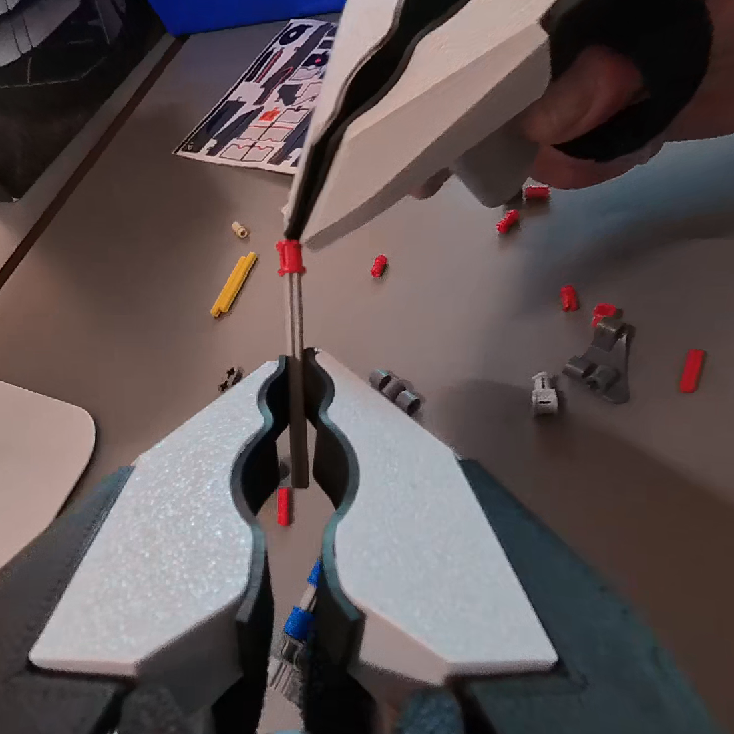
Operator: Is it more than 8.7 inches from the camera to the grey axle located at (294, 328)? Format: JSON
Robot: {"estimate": false}
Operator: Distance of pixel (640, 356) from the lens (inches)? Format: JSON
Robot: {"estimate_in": 8.2}
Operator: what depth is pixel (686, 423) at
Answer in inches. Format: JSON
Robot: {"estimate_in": 7.5}
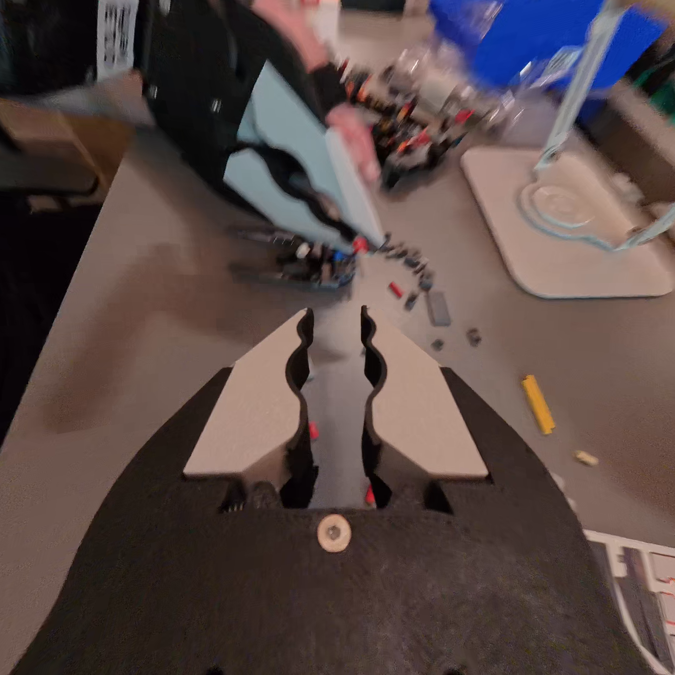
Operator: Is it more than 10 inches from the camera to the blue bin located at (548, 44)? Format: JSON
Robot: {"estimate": true}
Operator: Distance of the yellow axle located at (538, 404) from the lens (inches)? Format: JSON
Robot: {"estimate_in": 8.2}
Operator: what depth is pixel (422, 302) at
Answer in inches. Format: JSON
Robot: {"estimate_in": 9.8}
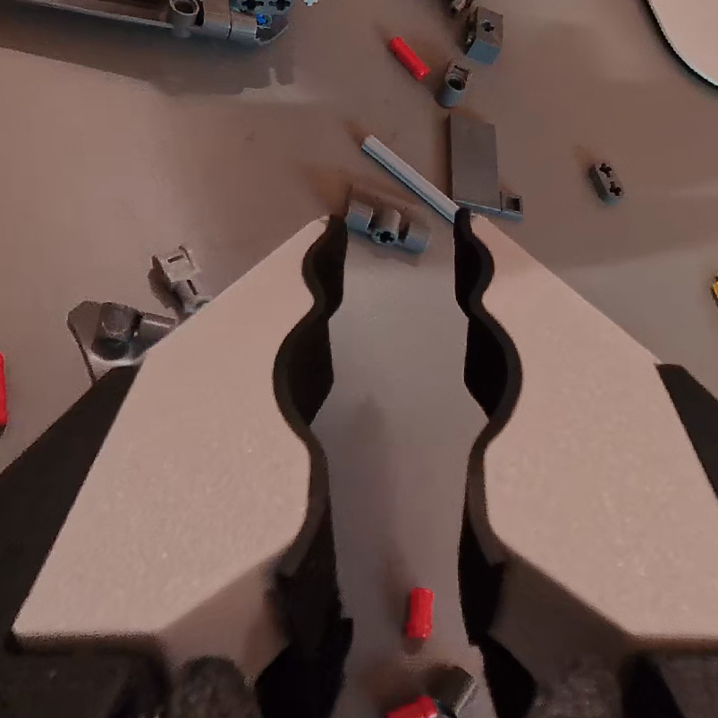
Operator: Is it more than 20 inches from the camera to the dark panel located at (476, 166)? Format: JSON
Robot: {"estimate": false}
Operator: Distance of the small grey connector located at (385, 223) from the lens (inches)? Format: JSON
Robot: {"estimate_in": 7.5}
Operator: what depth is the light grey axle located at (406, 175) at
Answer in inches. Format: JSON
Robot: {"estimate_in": 8.0}
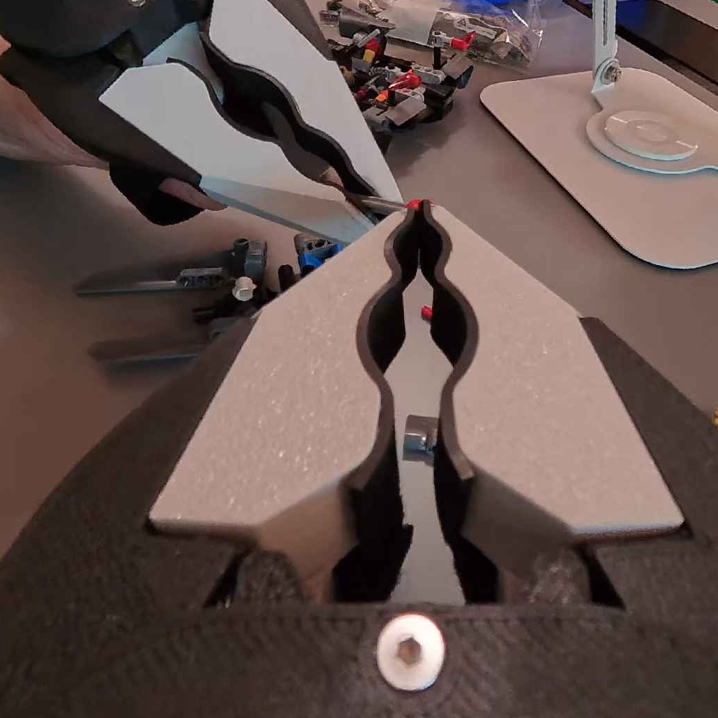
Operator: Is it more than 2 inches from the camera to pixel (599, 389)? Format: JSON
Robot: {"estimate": true}
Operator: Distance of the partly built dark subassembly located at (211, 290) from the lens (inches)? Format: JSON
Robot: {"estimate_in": 11.0}
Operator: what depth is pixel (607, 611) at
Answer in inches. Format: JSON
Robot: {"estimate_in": 2.2}
